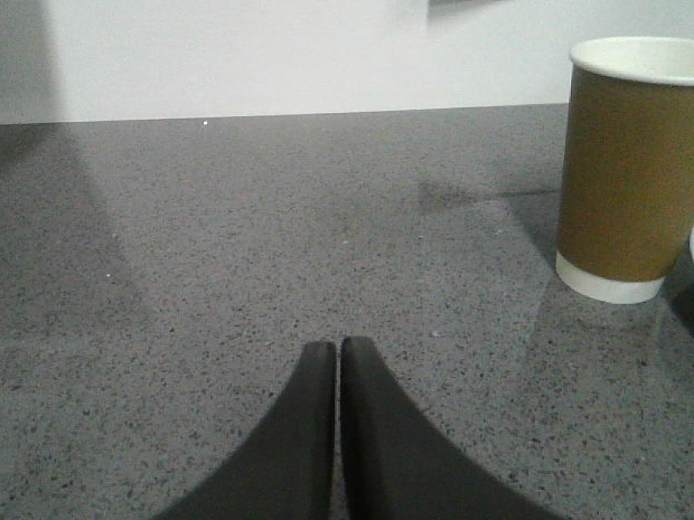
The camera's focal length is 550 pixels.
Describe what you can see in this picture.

A brown and white cup stands on the right of a speckled grey surface in front of a white wall, with dark gripper fingers reaching in from the bottom and part of another object at the right edge.

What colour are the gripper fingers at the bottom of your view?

The gripper fingers are black.

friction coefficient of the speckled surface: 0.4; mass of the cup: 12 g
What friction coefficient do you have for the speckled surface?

The friction coefficient of the speckled surface is 0.4.

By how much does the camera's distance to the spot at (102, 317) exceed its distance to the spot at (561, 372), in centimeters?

4.5 centimetres behind.

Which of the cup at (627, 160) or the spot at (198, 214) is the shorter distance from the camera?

Closer: the cup at (627, 160)

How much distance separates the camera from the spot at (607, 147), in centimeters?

It's roughly 26.9 centimetres from the lens.

